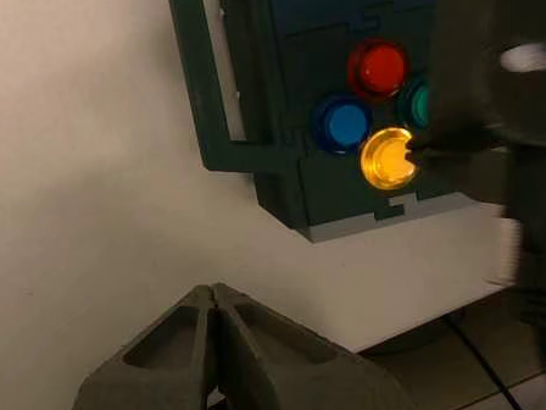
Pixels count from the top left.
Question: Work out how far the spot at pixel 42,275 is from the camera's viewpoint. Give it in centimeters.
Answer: 35.6 centimetres

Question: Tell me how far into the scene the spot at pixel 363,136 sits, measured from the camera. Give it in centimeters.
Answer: 29.4 centimetres

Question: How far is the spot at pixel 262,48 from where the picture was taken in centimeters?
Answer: 27.4 centimetres

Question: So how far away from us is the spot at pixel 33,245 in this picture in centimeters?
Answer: 35.0 centimetres

